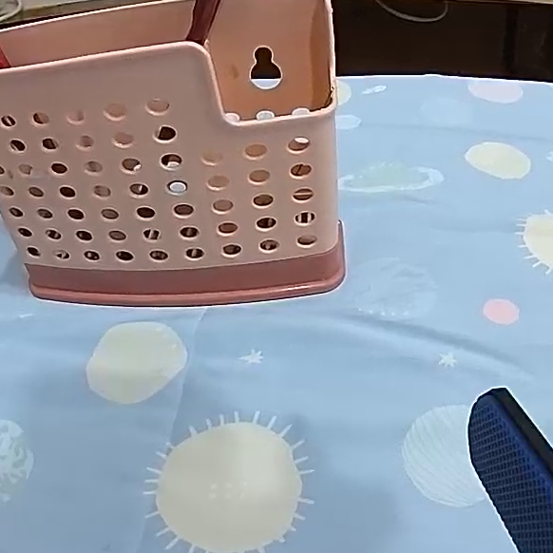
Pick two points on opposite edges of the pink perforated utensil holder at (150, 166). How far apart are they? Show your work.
Actual span ≈ 16.0 cm
Edges: (132, 6), (159, 304)
Apparent span = sqrt((159 - 132)^2 + (304 - 6)^2) = 299 px
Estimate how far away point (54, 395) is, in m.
0.282
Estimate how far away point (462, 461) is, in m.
0.224
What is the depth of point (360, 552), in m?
0.204
